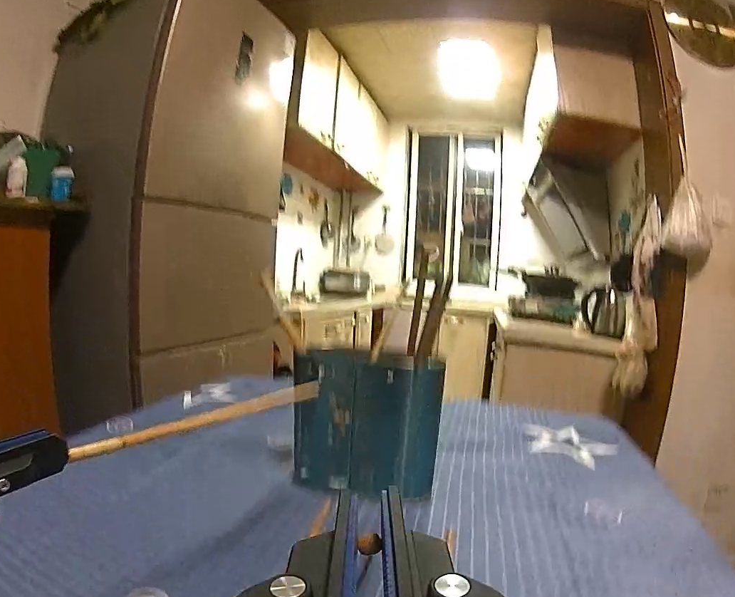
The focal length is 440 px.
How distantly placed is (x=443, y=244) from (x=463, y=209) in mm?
360

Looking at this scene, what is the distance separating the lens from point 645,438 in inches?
48.88

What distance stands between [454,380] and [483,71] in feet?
7.007

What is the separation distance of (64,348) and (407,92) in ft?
9.213

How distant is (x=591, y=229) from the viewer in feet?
6.619

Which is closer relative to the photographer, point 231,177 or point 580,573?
point 580,573

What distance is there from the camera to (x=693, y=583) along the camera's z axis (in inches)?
8.81

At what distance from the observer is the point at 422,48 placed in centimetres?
228.7

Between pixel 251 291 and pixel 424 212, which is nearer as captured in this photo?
pixel 251 291

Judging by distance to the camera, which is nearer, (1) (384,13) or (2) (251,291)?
(2) (251,291)

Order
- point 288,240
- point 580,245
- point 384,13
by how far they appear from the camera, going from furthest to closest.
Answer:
1. point 288,240
2. point 580,245
3. point 384,13

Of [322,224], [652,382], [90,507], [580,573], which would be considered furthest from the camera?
[322,224]

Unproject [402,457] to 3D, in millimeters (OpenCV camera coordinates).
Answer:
(32, 146, 385)

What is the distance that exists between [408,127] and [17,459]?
3.837m

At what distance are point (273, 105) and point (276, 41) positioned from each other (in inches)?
9.22

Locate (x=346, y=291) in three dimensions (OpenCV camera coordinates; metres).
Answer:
(-0.155, -0.057, 3.281)

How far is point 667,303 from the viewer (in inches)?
47.28

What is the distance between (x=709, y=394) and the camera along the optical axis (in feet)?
3.638

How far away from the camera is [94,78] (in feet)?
3.118

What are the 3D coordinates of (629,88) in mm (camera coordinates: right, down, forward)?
(1038, -913, 1410)

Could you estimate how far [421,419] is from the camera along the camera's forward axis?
38.6 centimetres

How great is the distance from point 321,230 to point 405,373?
3.037 m

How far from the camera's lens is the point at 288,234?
283.3cm
